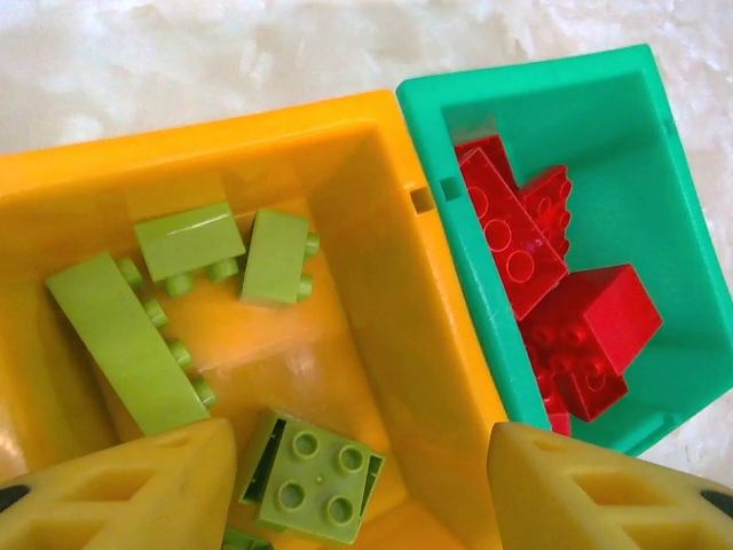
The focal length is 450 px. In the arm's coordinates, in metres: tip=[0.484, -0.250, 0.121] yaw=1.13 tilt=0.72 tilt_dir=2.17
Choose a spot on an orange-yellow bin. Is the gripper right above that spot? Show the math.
Orange-yellow bin: pixel (375, 360)
Where the gripper would land: (264, 396)
Gap right in the picture ≈ 0.042 m
Gap up in the picture ≈ 0.015 m
Picture right, in the arm's axes = (cos(yaw), sin(yaw)) = (cos(1.13), sin(1.13)) = (0.427, 0.904)
Picture up, in the arm's axes = (-sin(yaw), cos(yaw)) = (-0.904, 0.427)
Move = gap right × picture right + gap up × picture up = 0.042 × (0.427, 0.904) + 0.015 × (-0.904, 0.427) = (0.004, 0.044) m
Target = tip + move = (0.484, -0.250) + (0.004, 0.044) = (0.488, -0.206) m
Length of the move = √(0.004² + 0.044²) = 0.044 m
Lined up (within 0.02 m)? 0.044 ≥ 0.02, so no
